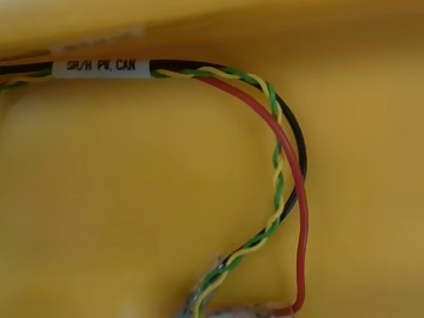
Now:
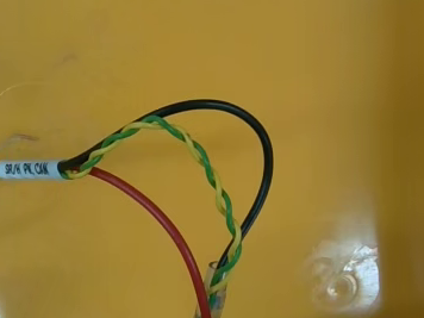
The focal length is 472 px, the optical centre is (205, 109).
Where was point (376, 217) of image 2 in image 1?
out of view
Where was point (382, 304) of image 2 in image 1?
out of view
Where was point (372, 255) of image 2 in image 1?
out of view
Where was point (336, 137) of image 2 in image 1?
out of view
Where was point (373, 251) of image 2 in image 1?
out of view
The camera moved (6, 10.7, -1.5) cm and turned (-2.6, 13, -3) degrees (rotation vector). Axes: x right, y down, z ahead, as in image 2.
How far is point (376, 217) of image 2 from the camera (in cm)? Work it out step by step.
Match in image 1: out of view, so can't triangulate
Depth by eye ≈ 18.3 cm
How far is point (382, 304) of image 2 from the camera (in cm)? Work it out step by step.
Match in image 1: out of view, so can't triangulate
Depth by eye ≈ 19.2 cm
